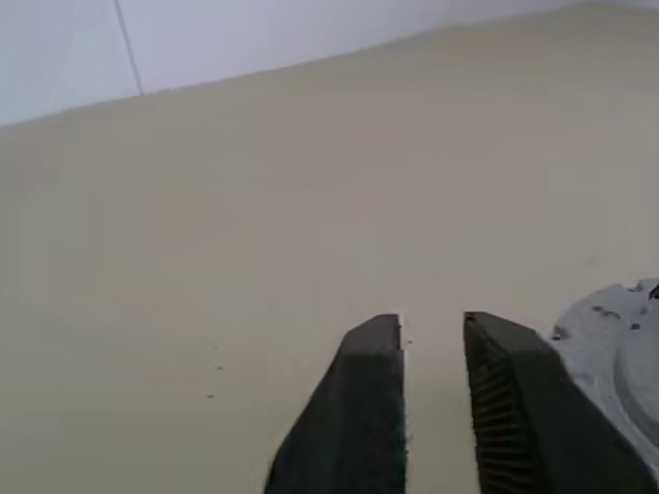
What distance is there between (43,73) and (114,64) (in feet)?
0.21

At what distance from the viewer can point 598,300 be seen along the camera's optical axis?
17.1 cm

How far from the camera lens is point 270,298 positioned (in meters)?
0.26

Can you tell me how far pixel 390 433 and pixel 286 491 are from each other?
12 millimetres

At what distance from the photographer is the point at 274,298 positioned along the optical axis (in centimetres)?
25.9

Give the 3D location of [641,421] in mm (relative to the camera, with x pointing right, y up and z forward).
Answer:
(72, -40, 131)

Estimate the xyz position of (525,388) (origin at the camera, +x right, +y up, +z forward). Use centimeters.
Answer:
(2.3, -1.7, 6.8)

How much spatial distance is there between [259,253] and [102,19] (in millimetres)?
404

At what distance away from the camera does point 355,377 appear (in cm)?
7.1

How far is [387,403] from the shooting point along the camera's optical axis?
0.216ft

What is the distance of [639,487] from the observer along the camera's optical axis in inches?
2.25

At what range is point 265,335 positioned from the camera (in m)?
0.24

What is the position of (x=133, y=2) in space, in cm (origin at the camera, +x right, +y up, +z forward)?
(-18.7, 23.4, 59.2)

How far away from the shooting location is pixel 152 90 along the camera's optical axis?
62.8cm

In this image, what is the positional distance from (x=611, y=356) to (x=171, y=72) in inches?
22.53

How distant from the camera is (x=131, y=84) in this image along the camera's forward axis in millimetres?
617
